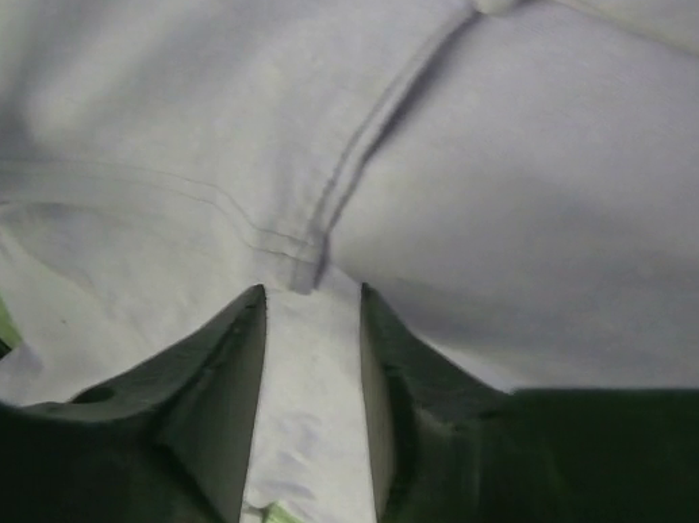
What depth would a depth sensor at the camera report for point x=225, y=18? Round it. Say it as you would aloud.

fourteen centimetres

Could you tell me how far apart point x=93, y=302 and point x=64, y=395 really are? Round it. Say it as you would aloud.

ten centimetres

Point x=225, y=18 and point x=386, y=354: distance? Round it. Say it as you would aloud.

ten centimetres

